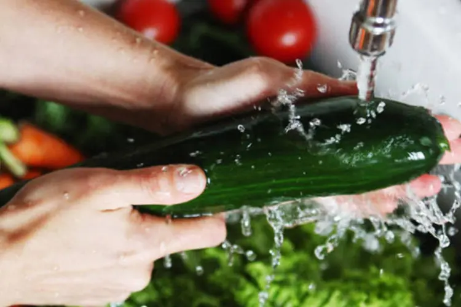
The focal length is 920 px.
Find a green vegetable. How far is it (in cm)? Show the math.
Pixel: (299, 158)
Endpoints: (85, 166), (444, 136)
Apparent size = √((444 - 85)² + (166 - 136)²) = 360 px
Real size ≈ 20.0 cm
Depth = focal length × real size / apparent size = 920 × 20.0 / 360 = 51.1 cm
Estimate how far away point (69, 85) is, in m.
0.611
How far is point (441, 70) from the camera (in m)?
0.599
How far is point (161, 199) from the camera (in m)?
0.516
